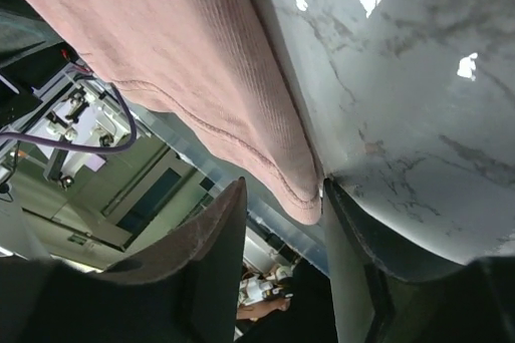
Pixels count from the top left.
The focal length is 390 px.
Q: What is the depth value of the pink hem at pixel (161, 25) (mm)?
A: 110 mm.
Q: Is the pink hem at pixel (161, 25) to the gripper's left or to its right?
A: Left.
